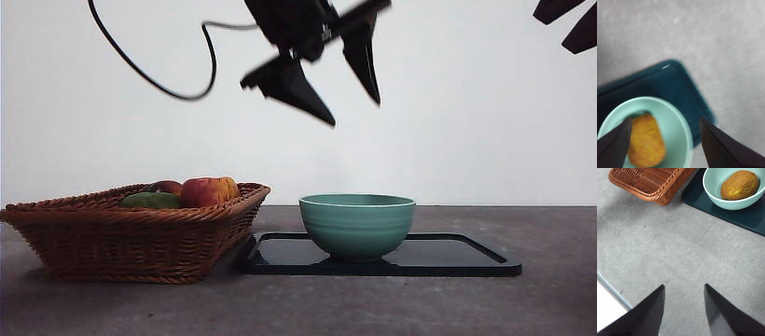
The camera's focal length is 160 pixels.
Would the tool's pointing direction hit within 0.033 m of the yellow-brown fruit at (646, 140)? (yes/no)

no

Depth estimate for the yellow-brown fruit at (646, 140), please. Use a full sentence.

From the lens, the yellow-brown fruit at (646, 140) is about 0.219 m away.

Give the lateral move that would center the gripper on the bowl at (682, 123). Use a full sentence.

Seen from the wrist camera, the bowl at (682, 123) is offset from the fingertips by 0.022 m right.

